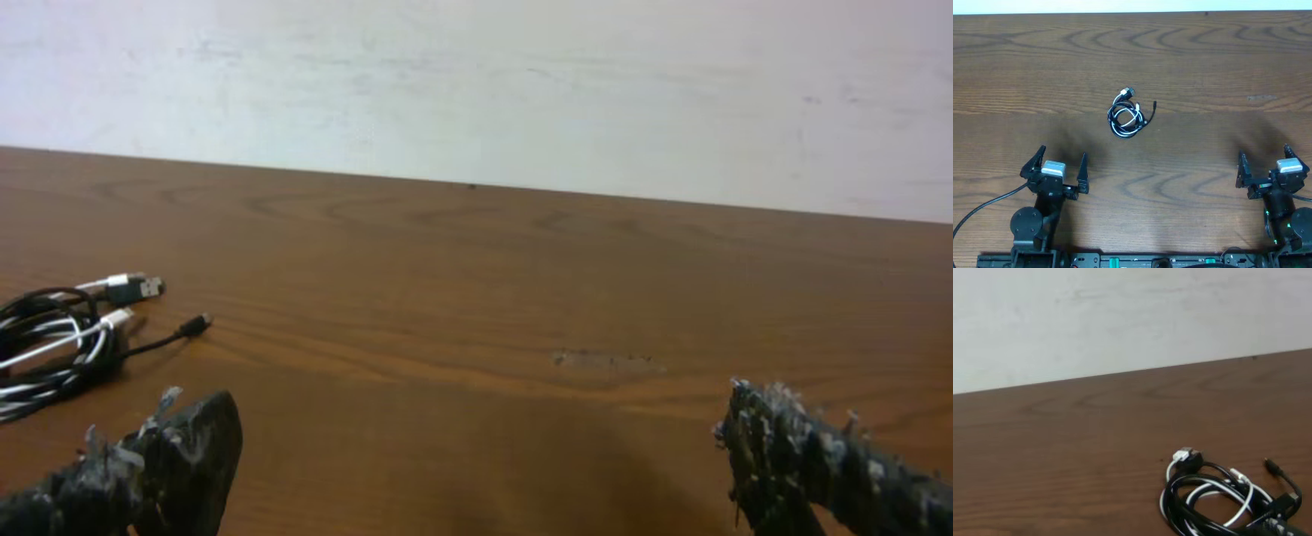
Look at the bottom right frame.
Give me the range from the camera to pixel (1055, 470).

about 0.381 metres

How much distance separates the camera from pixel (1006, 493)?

about 0.346 metres

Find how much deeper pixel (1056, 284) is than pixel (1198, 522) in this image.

about 0.255 metres

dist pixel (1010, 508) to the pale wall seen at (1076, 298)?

about 0.370 metres

